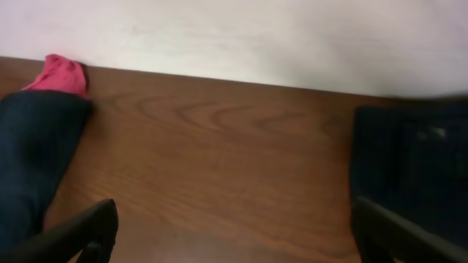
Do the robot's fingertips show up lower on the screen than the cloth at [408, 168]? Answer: Yes.
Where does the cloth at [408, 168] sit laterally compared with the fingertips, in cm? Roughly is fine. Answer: Looks like 28 cm right.
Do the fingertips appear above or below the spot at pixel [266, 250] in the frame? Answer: In the frame, the fingertips are above the spot at pixel [266, 250].
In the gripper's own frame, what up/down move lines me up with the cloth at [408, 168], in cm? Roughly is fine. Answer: It's 14 cm down in the gripper's frame.
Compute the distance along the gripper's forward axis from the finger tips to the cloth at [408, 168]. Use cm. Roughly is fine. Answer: Something like 25 cm.
